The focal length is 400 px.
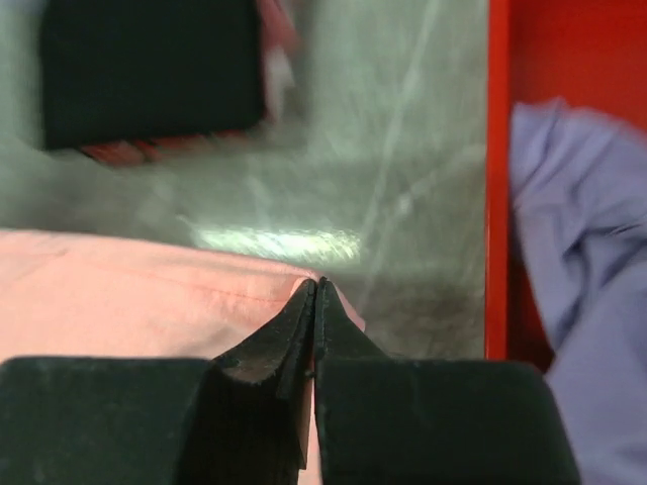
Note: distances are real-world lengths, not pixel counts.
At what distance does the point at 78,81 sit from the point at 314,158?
24.3 centimetres

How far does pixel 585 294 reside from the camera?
27.6 centimetres

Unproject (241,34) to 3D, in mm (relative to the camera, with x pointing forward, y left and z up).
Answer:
(341, 78, 177)

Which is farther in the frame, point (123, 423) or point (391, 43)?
point (391, 43)

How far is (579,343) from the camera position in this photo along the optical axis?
251 mm

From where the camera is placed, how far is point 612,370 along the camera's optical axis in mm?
250

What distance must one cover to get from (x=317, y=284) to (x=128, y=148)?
0.373 meters

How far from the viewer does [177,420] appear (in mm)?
31

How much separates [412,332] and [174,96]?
0.998 feet

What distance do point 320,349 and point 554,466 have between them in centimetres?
5.9

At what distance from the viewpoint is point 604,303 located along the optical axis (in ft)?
0.862

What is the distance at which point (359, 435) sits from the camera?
0.030m

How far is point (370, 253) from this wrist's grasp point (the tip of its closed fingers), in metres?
0.238

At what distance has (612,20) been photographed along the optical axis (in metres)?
0.343

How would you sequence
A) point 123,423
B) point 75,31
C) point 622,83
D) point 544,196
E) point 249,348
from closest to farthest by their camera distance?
point 123,423
point 249,348
point 544,196
point 622,83
point 75,31

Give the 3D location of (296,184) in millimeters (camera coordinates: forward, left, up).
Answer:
(411, 36, 58)

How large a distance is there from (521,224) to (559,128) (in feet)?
0.283

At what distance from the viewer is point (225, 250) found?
425mm

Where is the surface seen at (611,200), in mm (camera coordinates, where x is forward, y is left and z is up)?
(274, -195, 28)

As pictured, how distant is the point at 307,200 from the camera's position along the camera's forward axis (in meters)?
0.405

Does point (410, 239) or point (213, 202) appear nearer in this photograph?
point (410, 239)

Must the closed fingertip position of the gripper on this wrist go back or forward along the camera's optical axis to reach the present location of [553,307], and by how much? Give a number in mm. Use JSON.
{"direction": "forward", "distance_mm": 117}

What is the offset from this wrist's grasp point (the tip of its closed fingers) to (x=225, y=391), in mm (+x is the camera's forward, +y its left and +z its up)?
(-110, 5, 4)

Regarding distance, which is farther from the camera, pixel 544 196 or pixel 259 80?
pixel 259 80

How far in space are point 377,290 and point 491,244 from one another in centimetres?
12.7

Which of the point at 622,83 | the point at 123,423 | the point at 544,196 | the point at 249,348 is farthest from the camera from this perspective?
the point at 622,83

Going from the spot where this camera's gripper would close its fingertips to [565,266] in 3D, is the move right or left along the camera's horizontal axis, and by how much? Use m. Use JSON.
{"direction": "right", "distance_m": 0.168}
